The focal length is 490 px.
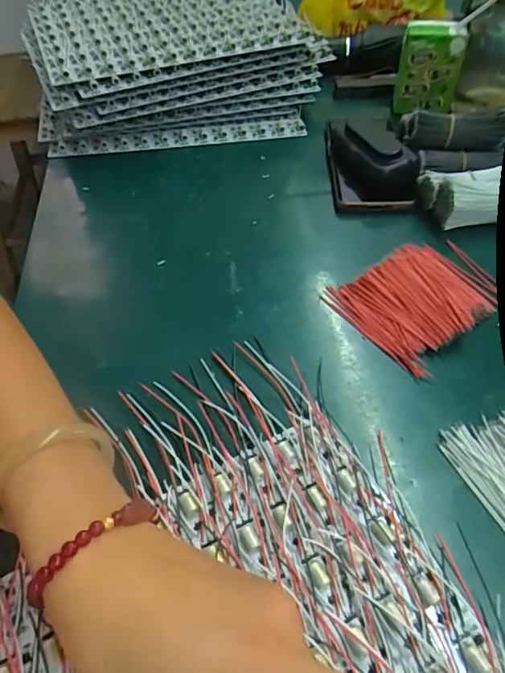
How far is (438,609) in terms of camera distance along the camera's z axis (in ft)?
0.840

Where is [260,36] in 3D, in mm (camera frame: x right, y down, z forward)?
(8, -332, 542)

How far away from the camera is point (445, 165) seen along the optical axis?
0.461 m

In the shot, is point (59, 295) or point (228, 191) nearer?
point (59, 295)

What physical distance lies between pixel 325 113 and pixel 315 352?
1.170 feet

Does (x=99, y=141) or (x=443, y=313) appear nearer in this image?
(x=443, y=313)

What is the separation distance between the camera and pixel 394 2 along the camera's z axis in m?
0.618

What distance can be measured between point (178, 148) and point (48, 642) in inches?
18.59

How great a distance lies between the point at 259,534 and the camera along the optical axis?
28.2cm

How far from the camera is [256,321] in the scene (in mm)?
385

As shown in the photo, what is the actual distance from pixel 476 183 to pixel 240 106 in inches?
10.89

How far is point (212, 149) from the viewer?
544 mm

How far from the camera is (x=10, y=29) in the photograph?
40.69 inches

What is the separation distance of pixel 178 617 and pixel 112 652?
0.079 feet

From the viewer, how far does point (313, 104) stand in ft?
1.889

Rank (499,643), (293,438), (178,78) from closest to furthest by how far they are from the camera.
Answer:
(499,643), (293,438), (178,78)

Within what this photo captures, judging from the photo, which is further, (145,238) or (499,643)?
(145,238)

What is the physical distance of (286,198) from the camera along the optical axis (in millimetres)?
488

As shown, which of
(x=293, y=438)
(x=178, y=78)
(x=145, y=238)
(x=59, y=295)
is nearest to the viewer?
(x=293, y=438)

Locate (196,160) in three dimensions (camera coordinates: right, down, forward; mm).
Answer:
(-60, -190, 529)

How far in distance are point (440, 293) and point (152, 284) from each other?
23.2 cm

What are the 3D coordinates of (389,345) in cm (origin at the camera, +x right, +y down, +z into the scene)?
(10.3, 0.7, 37.0)

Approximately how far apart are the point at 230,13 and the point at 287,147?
0.612ft
